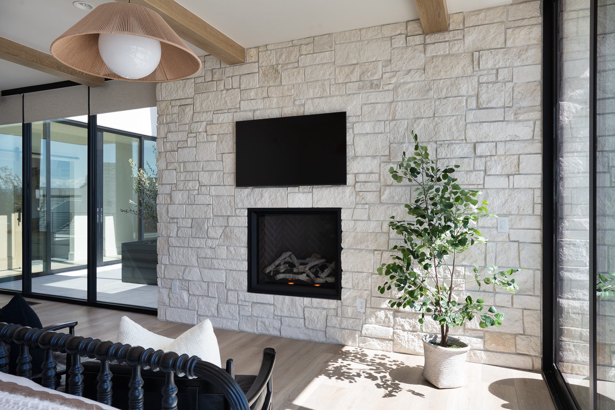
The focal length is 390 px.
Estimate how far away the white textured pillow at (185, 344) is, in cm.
120.6
